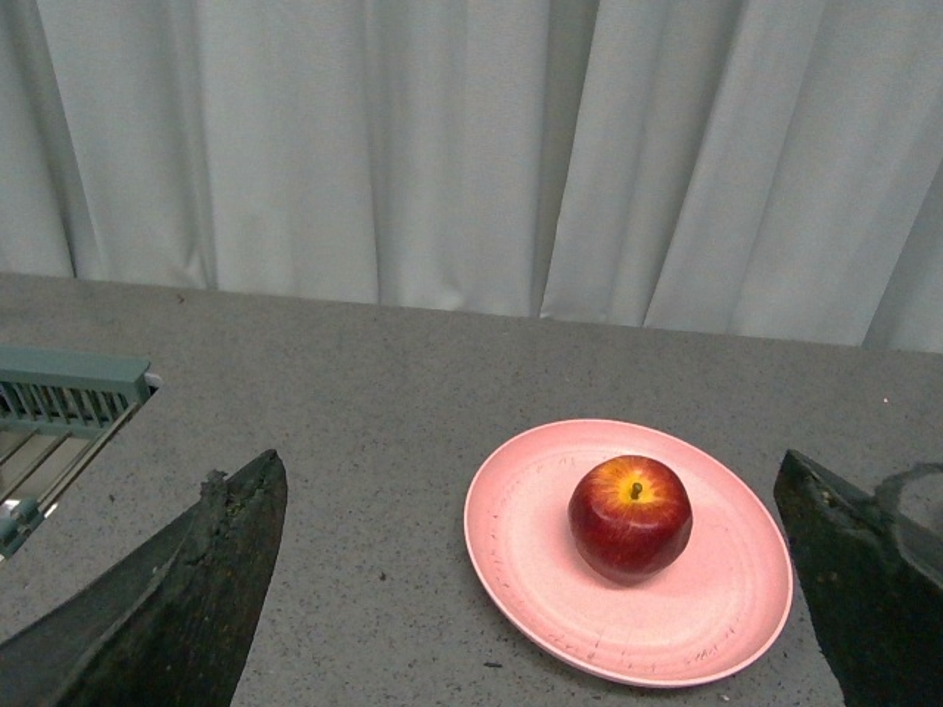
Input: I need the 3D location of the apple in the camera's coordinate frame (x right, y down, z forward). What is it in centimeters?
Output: (10.2, 9.3, 37.6)
